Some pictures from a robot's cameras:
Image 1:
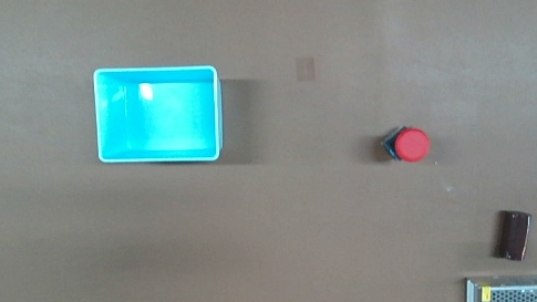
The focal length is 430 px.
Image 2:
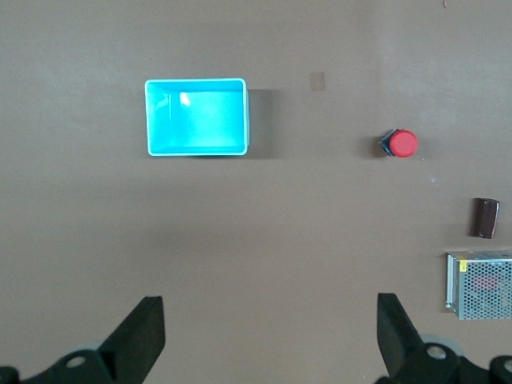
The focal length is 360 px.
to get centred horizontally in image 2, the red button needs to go left.
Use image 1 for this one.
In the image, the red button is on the right.
